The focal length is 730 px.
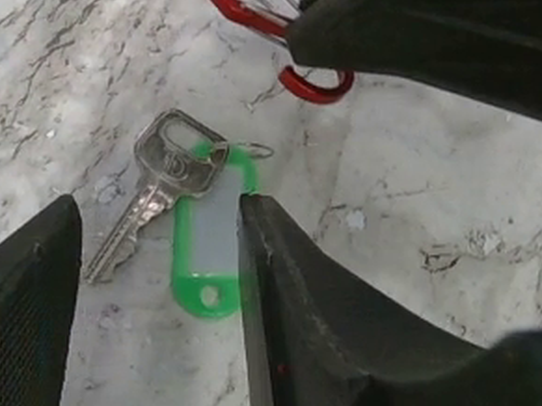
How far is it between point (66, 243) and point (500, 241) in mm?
150

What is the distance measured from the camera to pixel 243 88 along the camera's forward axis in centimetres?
21.4

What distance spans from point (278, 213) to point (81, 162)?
8.2cm

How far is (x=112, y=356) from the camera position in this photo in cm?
19.0

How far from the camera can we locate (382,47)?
171mm

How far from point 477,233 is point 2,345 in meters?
0.174

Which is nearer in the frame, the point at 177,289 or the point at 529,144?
the point at 177,289

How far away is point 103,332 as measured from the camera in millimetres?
190

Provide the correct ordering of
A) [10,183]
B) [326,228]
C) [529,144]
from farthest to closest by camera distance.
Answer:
[529,144] → [326,228] → [10,183]

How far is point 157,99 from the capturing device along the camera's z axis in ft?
0.669

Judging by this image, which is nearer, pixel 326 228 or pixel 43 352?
pixel 43 352

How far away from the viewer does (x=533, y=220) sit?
0.242m

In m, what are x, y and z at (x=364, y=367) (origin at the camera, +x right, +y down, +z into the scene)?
(0.008, 0.014, 0.066)

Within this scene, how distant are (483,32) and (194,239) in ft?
0.305

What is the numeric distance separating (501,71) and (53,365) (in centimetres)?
11.2

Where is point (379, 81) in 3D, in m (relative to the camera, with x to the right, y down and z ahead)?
(0.033, -0.038, 0.230)

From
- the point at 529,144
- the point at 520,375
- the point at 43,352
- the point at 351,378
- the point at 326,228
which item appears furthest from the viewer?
the point at 529,144

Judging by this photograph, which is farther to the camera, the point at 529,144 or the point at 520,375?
the point at 529,144

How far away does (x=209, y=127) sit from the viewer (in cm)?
20.8

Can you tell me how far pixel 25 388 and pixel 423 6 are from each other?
0.107 meters

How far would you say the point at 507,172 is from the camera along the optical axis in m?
0.241

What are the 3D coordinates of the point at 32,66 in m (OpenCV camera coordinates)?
(-0.066, -0.037, 0.193)

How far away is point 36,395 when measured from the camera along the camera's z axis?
0.109 metres
